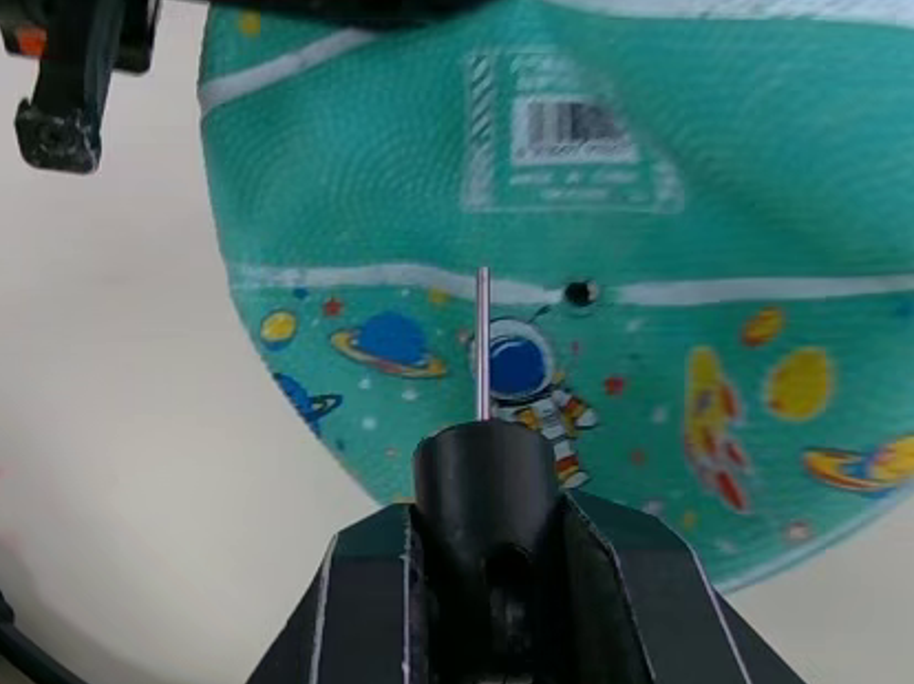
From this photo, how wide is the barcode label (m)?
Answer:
I'd estimate 0.011 m.
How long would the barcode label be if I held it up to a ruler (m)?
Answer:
About 0.021 m.
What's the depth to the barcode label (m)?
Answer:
It's 0.159 m away.
